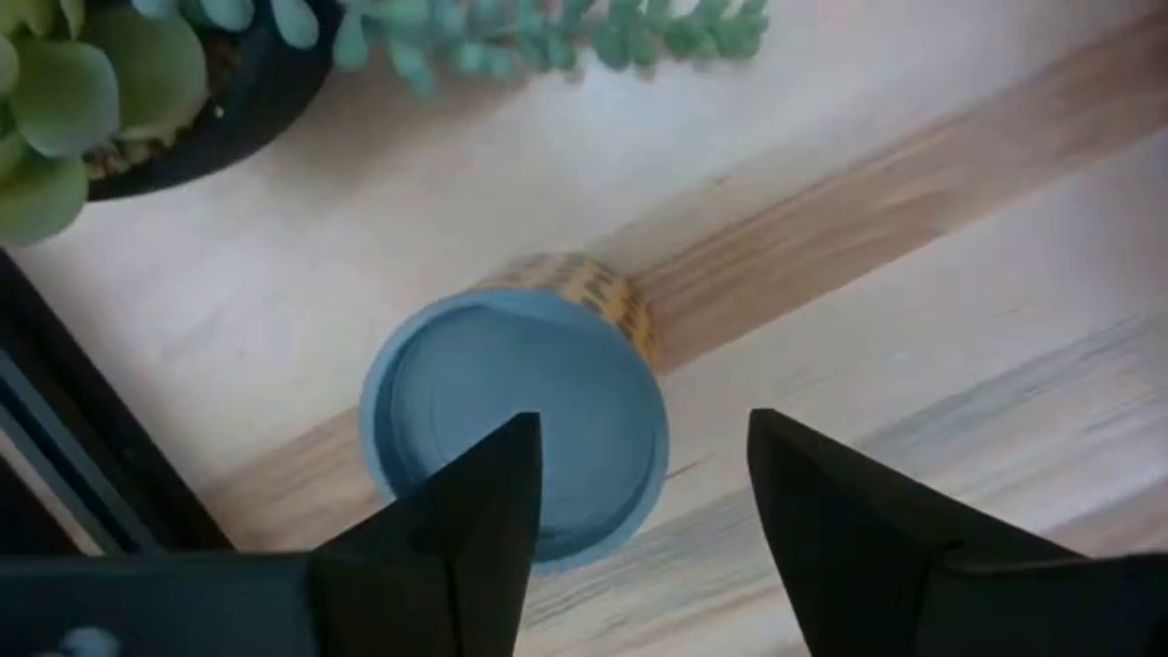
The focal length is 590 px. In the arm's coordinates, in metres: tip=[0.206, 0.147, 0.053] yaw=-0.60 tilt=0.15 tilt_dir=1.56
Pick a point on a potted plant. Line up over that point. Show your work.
Potted plant: at (110, 92)
Going straight down, the gripper lands at: (644, 420)
Offset right in the picture ≈ -0.093 m
Offset up in the picture ≈ 0.062 m
Picture right, in the arm's axes = (cos(yaw), sin(yaw)) = (cos(-0.60), sin(-0.60)) = (0.825, -0.565)
Picture up, in the arm's axes = (-sin(yaw), cos(yaw)) = (0.565, 0.825)
Move = offset right · picture right + offset up · picture up = -0.093 · (0.825, -0.565) + 0.062 · (0.565, 0.825) = (-0.042, 0.104) m
Goal = tip + move = (0.206, 0.147) + (-0.042, 0.104) = (0.164, 0.251) m
Length of the move = √((-0.042)² + 0.104²) = 0.112 m
Lined up already (within 0.02 m)? 0.112 ≥ 0.02, so no
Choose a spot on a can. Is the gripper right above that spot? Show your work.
Can: at (584, 402)
Going straight down, the gripper lands at: (644, 420)
Offset right in the picture ≈ -0.013 m
Offset up in the picture ≈ 0.001 m
Picture right, in the arm's axes = (cos(yaw), sin(yaw)) = (cos(-0.60), sin(-0.60)) = (0.825, -0.565)
Picture up, in the arm's axes = (-sin(yaw), cos(yaw)) = (0.565, 0.825)
Move = offset right · picture right + offset up · picture up = -0.013 · (0.825, -0.565) + 0.001 · (0.565, 0.825) = (-0.010, 0.008) m
Goal = tip + move = (0.206, 0.147) + (-0.010, 0.008) = (0.196, 0.155) m
Length of the move = √((-0.010)² + 0.008²) = 0.013 m
Lined up (within 0.02 m)? 0.013 < 0.02, so yes
